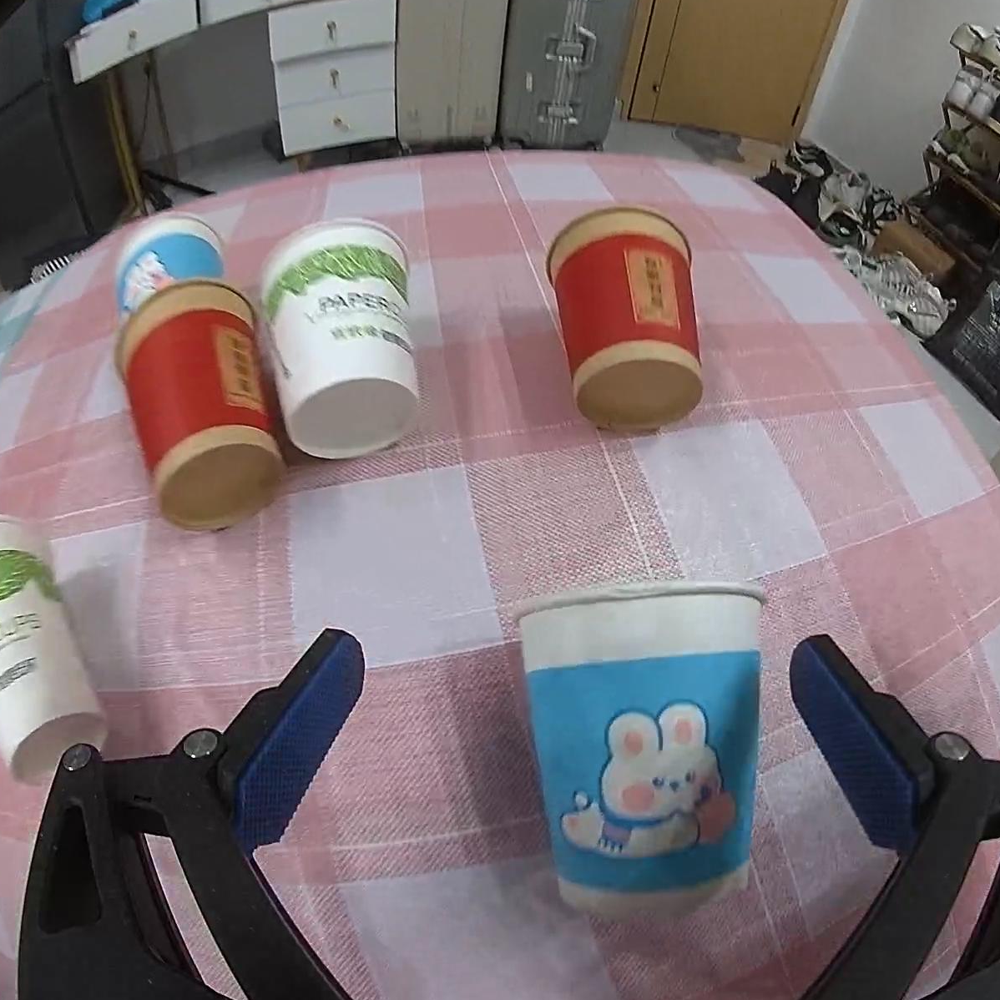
With a gradient filter shading the upper part of the frame, which of the red cup near (619, 269) or the blue rabbit-print paper cup near (642, 679) receives heavier shading?
[a] the blue rabbit-print paper cup
[b] the red cup
b
In 'the blue rabbit-print paper cup near (642, 679) is ___ the camera than the red cup near (619, 269)', which phrase, farther from or closer to, would make the sentence right?
[a] closer to
[b] farther from
a
